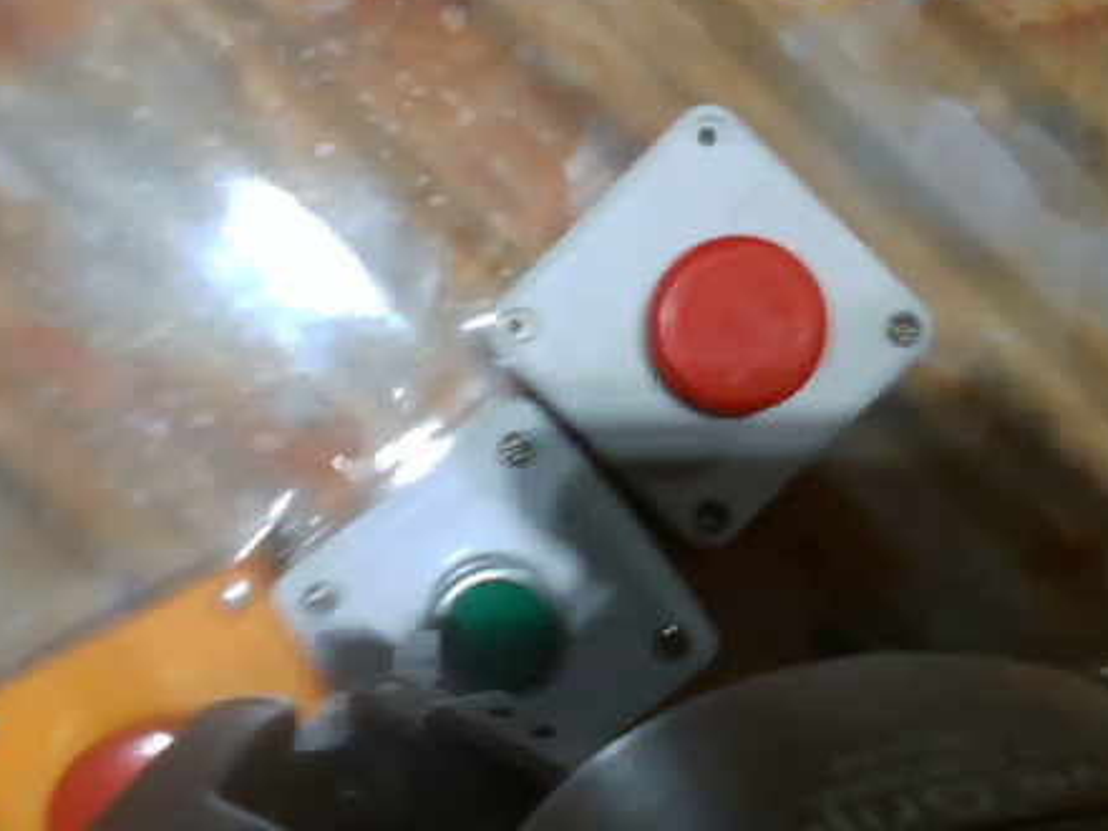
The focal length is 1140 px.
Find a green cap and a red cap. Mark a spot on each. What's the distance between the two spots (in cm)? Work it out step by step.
Green cap: pixel (494, 630), depth ≈ 23.0 cm
Red cap: pixel (736, 323), depth ≈ 22.0 cm
Gap in the image plane ≈ 7.7 cm
Depth gap = 23.0 - 22.0 = 1.0 cm
Distance = sqrt(gap in the image plane^2 + depth gap^2) = sqrt(7.7^2 + 1.0^2) = 7.8 cm
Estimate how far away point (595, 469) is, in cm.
25.9
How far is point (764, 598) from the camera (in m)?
0.32
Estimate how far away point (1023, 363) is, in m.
0.32
